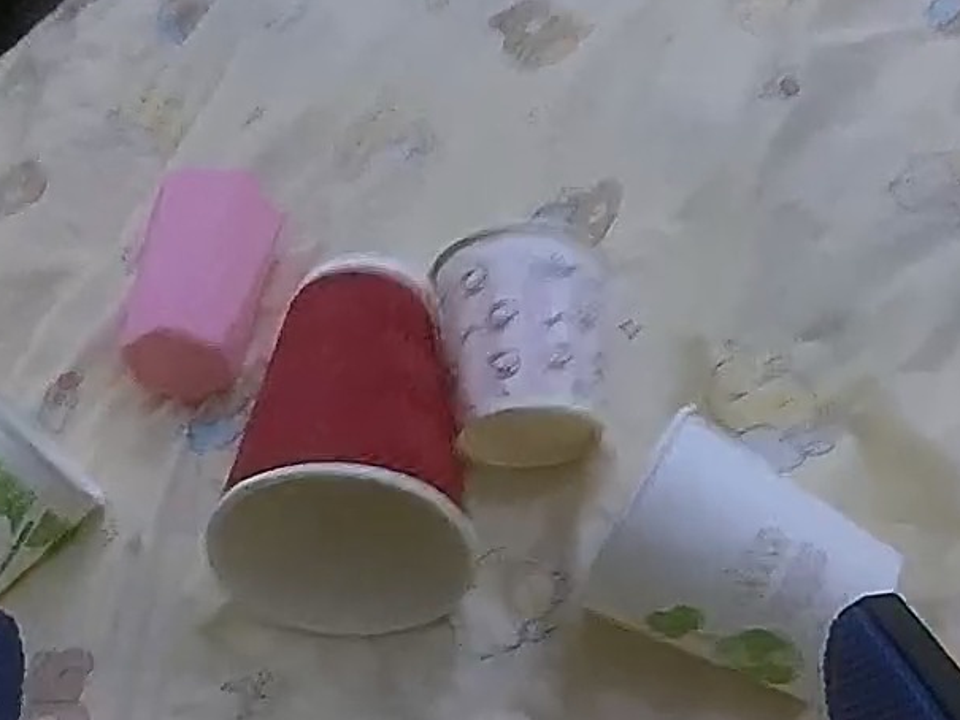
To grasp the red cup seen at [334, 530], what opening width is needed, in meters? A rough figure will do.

0.07

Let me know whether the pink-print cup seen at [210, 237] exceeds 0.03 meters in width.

Yes

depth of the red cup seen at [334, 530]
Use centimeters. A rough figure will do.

30

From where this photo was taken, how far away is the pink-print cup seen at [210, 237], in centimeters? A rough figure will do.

43

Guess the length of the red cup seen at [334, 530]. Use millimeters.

128

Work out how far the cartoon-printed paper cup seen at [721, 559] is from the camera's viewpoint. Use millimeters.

250

